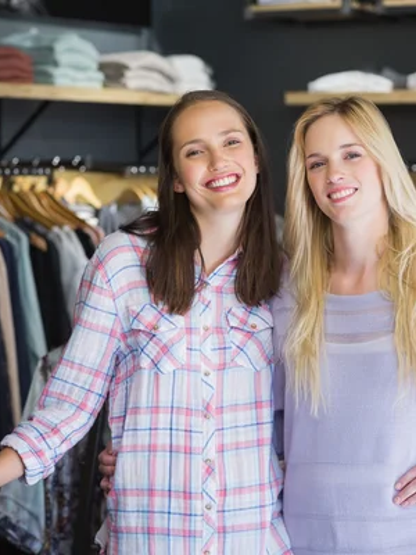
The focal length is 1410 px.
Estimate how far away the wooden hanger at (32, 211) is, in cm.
509.0
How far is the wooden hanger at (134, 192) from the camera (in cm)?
598.0
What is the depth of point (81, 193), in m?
5.66
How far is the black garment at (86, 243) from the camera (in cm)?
500.8
